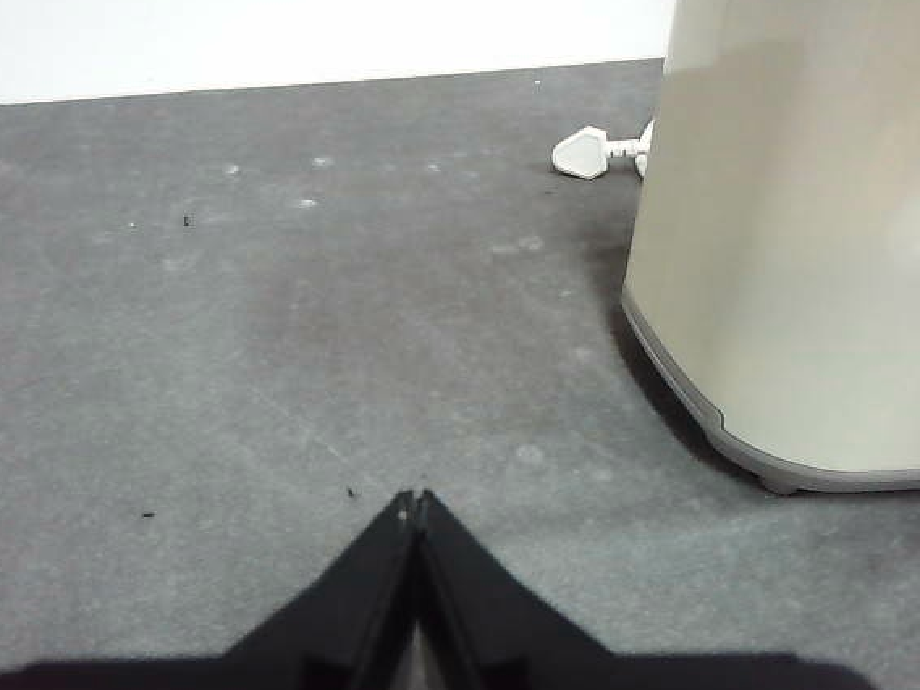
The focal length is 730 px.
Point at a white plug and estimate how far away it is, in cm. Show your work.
Position in the image: (584, 154)
Edges: (601, 130), (604, 172)
Apparent size = sqrt((604 - 601)**2 + (172 - 130)**2) = 42 px
Physical size ~ 2.8 cm
Depth = focal length * physical size / apparent size = 730 * 2.8 / 42 = 48.7 cm
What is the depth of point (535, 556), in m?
0.249
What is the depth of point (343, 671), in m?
0.072
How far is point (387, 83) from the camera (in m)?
0.689
